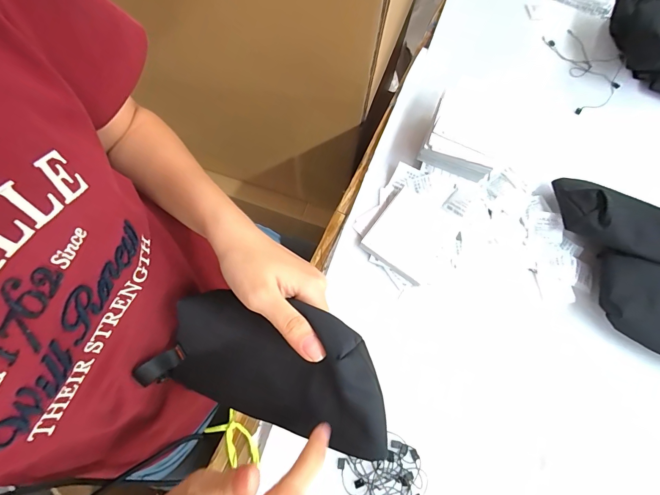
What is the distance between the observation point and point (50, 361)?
0.696 ft

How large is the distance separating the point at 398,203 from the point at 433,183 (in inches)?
2.27

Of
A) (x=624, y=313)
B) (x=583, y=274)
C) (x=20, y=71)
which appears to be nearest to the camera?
(x=20, y=71)

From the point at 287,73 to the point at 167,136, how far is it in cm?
24.4

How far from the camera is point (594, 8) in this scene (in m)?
0.645

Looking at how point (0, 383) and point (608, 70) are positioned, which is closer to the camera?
point (0, 383)

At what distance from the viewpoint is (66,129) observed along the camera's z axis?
215 mm

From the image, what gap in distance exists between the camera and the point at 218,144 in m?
0.646

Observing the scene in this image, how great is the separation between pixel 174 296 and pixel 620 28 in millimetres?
770

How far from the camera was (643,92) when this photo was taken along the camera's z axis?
567mm

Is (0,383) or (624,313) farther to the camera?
(624,313)

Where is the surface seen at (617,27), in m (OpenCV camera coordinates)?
(0.470, -0.360, 0.555)

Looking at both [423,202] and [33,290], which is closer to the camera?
[33,290]

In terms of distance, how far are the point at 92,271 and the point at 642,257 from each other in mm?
564

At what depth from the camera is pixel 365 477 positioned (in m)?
0.352

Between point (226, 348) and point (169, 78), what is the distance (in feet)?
1.663

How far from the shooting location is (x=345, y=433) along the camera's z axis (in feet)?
0.746

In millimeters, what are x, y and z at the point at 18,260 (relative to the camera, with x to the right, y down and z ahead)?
(-174, 7, 189)

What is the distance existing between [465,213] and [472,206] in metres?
0.012

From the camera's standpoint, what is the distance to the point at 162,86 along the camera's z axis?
57.6cm

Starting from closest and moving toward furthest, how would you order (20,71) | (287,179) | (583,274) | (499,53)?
(20,71)
(583,274)
(499,53)
(287,179)

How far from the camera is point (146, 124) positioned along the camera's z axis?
0.341 metres

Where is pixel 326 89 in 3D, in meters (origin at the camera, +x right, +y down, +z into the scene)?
(-0.005, -0.238, 0.512)
